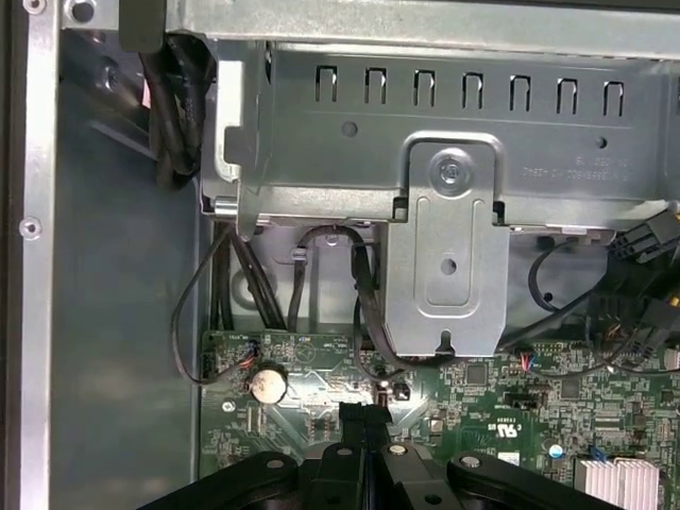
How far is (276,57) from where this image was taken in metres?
0.161

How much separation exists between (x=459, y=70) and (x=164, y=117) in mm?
112

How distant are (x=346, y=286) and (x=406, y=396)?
0.249 ft

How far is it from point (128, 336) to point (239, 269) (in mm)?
110

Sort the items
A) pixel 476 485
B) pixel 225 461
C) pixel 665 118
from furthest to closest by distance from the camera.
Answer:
pixel 225 461, pixel 665 118, pixel 476 485

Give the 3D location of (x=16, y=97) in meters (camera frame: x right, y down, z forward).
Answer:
(-0.073, -0.037, 0.094)

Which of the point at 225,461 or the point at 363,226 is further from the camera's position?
the point at 225,461

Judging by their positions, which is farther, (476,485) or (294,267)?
(294,267)

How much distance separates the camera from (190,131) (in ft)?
0.470

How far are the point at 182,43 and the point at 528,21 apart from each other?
0.304ft

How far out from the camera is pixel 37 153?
0.095m

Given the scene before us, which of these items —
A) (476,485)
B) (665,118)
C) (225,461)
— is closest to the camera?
(476,485)

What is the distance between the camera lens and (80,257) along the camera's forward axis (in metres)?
0.124

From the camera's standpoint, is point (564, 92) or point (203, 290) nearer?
point (564, 92)

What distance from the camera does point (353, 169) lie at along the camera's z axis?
0.166 meters

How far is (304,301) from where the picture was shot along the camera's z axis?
0.266 metres

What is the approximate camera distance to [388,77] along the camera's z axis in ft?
0.537

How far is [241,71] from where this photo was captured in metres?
0.104

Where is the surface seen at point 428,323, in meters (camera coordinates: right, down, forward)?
(0.035, 0.025, 0.168)

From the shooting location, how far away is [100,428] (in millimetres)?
138

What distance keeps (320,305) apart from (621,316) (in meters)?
0.159

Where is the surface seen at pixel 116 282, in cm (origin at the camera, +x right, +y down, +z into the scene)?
(-7.9, 0.8, 14.7)

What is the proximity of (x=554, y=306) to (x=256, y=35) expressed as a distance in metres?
0.246
